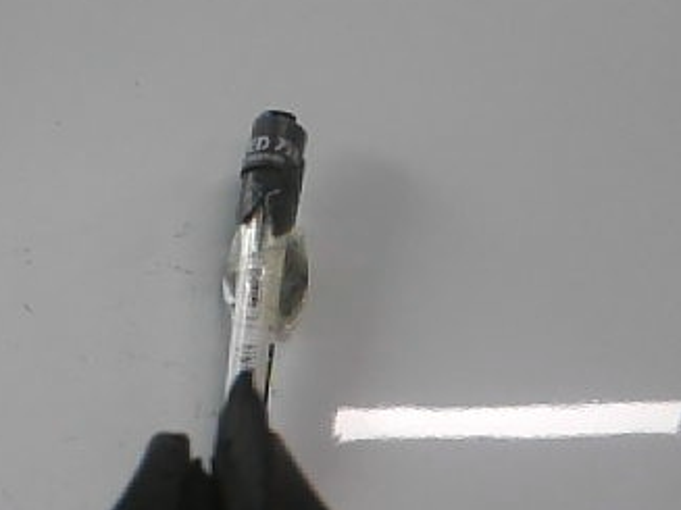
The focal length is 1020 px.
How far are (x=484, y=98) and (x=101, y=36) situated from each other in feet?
0.477

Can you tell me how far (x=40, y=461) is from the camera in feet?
1.135

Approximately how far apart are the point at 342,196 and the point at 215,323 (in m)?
0.066

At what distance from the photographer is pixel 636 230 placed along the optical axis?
380mm

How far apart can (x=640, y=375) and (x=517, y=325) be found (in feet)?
0.145

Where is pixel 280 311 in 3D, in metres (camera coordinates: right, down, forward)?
(-0.021, 0.019, 0.352)

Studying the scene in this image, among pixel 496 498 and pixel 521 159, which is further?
pixel 521 159

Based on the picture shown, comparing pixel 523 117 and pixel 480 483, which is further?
pixel 523 117

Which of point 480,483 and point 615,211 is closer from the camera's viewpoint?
point 480,483

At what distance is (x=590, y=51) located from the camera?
1.297 ft

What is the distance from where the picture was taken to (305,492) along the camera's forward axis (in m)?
0.105

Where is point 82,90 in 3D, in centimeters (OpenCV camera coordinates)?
(-9.7, -6.2, 37.6)

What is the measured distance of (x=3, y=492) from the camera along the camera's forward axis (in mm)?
343

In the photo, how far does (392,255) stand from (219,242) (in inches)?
2.46

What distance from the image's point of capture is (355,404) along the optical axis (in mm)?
358

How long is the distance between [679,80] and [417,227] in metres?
0.112

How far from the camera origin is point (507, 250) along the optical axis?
1.230ft

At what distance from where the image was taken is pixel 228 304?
0.360 m

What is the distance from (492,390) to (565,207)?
7.2 centimetres

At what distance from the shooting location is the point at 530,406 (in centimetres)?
36.2

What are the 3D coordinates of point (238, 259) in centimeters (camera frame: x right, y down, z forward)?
(-3.3, 0.1, 33.3)
